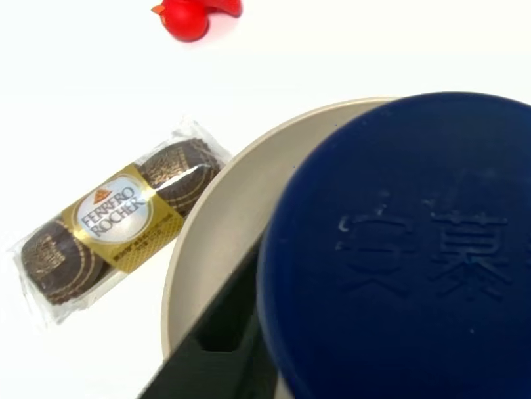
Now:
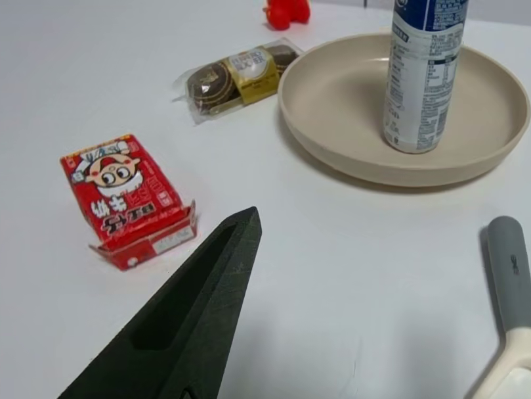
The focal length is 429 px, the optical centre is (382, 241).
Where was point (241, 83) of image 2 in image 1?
[110, 253]
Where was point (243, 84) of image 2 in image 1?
[115, 253]
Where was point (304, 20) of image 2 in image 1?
[233, 13]
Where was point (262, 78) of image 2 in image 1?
[147, 231]
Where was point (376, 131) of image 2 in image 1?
hidden
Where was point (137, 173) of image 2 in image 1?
out of view
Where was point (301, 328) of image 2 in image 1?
out of view
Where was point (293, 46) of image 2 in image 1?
[196, 147]
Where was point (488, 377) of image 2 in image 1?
out of view
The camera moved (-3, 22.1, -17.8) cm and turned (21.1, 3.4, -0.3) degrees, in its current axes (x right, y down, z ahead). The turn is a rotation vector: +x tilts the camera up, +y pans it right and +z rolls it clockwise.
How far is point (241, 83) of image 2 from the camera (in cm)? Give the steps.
In image 1: (110, 253)
Lens distortion: small
Corrected for the turn = (110, 253) rotated by (-21.1, -3.4, 0.3) degrees = (47, 423)
Parallax in y = 423 - 83 = 340 px
Pixels from centre = 423 - 241 = 182 px
Depth = (focal length · move down - pixels from centre · move ahead) / parallax = (429 · 22.1 - 182 · (-17.8)) / 340 = (9480.9 - (-3239.6)) / 340 = 12720.5 / 340 = 37.4 cm
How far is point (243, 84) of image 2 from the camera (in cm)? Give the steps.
In image 1: (115, 253)
Lens distortion: small
Corrected for the turn = (115, 253) rotated by (-21.1, -3.4, 0.3) degrees = (53, 423)
Parallax in y = 423 - 84 = 339 px
Pixels from centre = 423 - 241 = 182 px
Depth = (focal length · move down - pixels from centre · move ahead) / parallax = (429 · 22.1 - 182 · (-17.8)) / 339 = (9480.9 - (-3239.6)) / 339 = 12720.5 / 339 = 37.5 cm
